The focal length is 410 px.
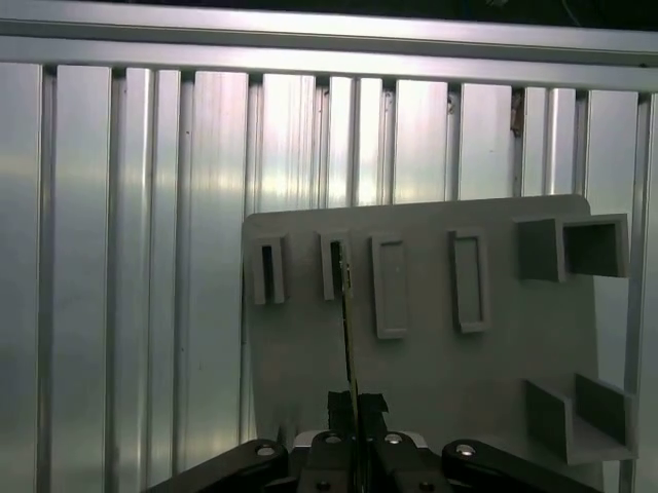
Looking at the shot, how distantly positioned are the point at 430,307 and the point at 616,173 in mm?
145

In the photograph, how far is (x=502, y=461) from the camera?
0.102m

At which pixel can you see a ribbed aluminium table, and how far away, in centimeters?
(123,258), 24.0 centimeters

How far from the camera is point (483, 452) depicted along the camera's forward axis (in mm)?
107

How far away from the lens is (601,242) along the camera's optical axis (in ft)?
0.707

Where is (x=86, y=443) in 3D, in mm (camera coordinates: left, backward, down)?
(143, -240, 114)

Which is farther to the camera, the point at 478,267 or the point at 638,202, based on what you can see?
the point at 638,202

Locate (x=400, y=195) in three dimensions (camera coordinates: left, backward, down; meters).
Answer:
(-0.044, -0.244, -0.034)

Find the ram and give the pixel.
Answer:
(350,339)

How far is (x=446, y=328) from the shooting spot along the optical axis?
23.8 cm

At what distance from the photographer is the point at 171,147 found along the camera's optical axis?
240 mm

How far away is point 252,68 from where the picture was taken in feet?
0.786

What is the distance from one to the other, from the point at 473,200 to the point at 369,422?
15.7 centimetres

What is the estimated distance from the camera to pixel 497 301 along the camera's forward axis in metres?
0.239

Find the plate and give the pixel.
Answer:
(432, 370)

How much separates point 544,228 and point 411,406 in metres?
0.124

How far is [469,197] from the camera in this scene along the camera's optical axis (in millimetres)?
245

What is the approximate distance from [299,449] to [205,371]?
0.482 ft
